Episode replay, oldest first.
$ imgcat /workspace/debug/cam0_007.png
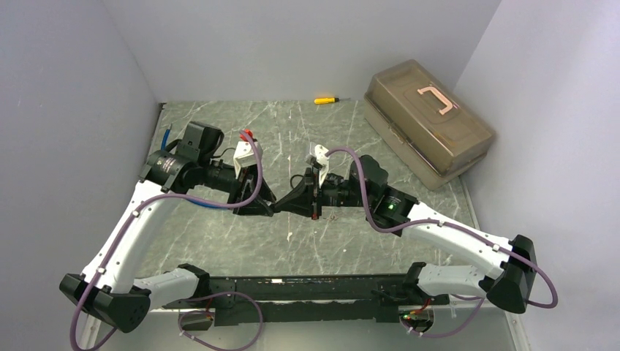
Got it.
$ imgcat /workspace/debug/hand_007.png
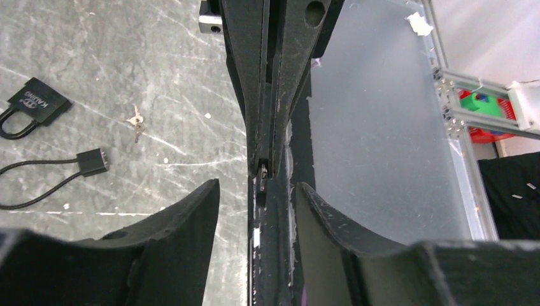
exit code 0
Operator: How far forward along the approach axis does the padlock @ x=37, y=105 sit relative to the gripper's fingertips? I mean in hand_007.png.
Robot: 8.0 in.
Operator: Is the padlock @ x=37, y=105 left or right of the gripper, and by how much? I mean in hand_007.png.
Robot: 12.4 in to the left.
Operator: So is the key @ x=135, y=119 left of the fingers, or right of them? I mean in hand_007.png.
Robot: Left.
